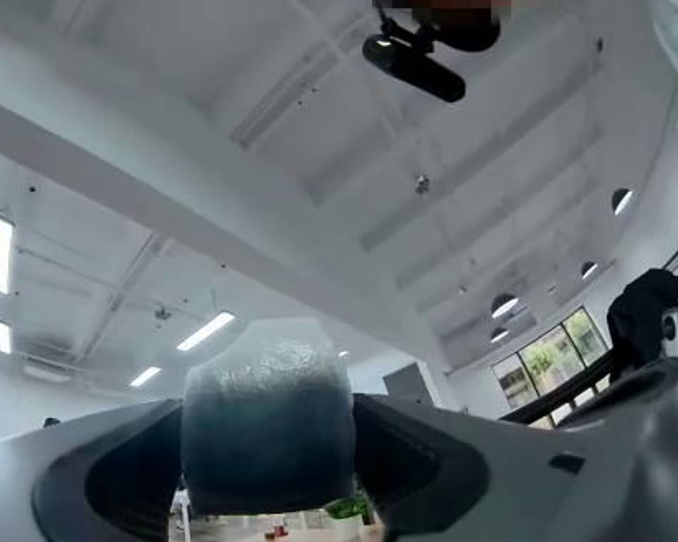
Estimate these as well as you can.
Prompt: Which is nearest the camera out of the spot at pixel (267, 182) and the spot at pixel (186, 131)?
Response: spot at pixel (186, 131)

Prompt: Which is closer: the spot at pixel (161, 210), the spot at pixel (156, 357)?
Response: spot at pixel (161, 210)

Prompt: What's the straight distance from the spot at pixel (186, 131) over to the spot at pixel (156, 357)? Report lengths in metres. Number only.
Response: 5.25

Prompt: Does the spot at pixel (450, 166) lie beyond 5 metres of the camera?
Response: no

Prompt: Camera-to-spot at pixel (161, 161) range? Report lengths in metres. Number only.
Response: 0.99

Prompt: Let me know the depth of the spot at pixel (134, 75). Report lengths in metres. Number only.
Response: 1.14

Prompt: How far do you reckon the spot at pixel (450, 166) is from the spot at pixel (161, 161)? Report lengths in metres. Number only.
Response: 3.57

